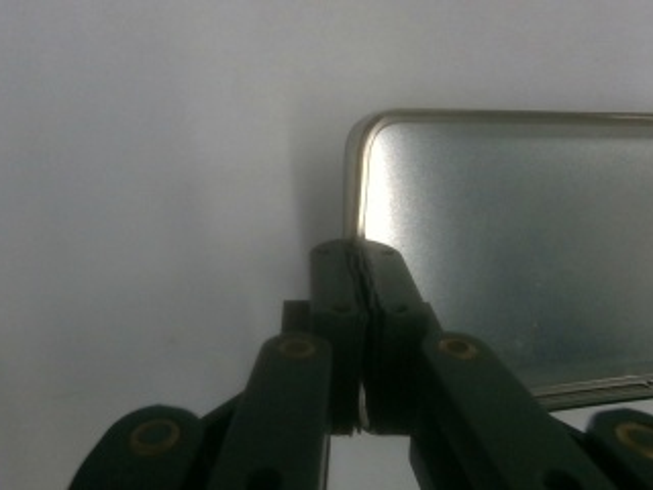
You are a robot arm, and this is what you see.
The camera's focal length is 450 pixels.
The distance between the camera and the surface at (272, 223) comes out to 13 centimeters.
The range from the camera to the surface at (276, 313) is 13 centimeters.
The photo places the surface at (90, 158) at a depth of 12 centimeters.
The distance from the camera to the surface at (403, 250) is 11 centimeters.
